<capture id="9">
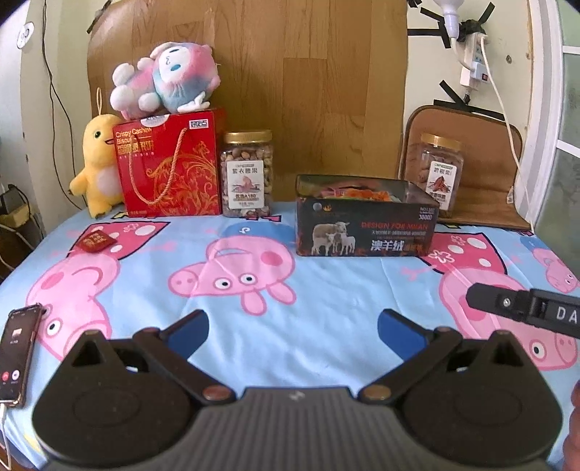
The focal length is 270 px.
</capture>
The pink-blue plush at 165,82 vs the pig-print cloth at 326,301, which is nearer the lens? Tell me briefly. Looks like the pig-print cloth.
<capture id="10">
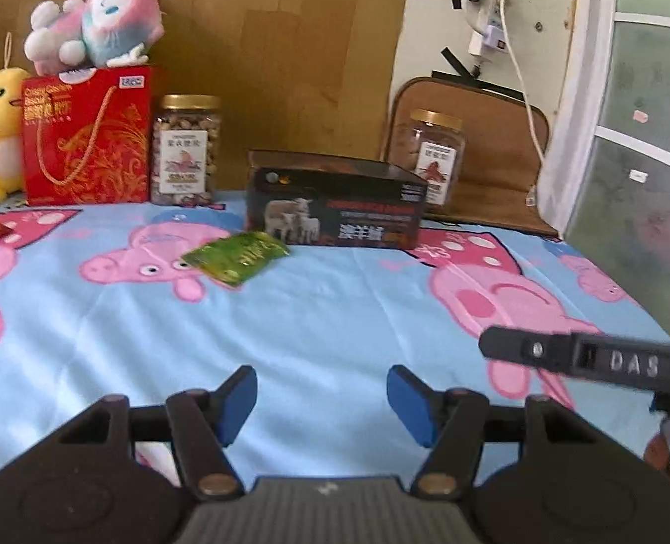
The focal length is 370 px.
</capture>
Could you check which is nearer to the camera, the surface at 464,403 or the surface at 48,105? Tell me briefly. The surface at 464,403 is nearer the lens.
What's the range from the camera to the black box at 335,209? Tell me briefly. Its depth is about 387 mm.
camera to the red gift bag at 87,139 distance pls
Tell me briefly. Maybe 394 mm.
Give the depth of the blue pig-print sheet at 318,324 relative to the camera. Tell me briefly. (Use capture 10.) It's roughly 277 mm from the lens.
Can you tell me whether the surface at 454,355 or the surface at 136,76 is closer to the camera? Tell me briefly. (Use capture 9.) The surface at 454,355 is the nearer one.
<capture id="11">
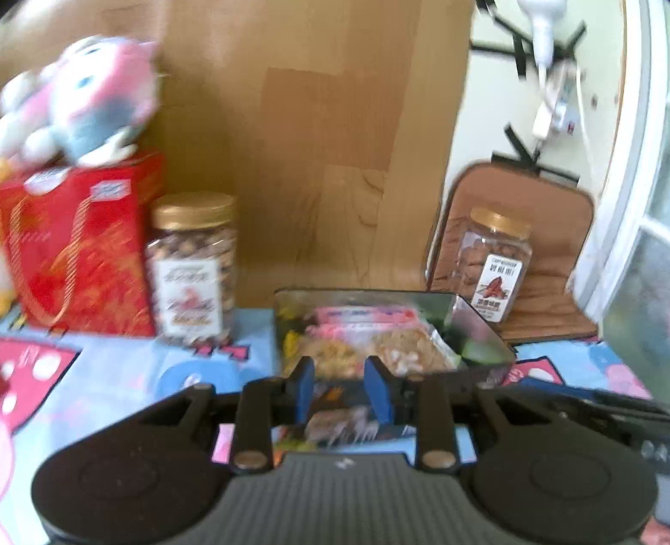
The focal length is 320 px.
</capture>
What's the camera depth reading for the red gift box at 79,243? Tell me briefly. Close to 244 mm.
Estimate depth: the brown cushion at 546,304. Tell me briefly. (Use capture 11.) The depth is 513 mm.
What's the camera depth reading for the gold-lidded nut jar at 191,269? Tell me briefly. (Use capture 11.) I'd say 282 mm.
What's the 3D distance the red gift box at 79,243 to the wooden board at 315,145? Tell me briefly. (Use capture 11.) It comes to 298 mm.
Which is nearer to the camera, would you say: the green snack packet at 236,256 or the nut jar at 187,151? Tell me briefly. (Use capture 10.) The green snack packet is closer.
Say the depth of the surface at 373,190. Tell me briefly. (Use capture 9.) I'd say 446 mm.
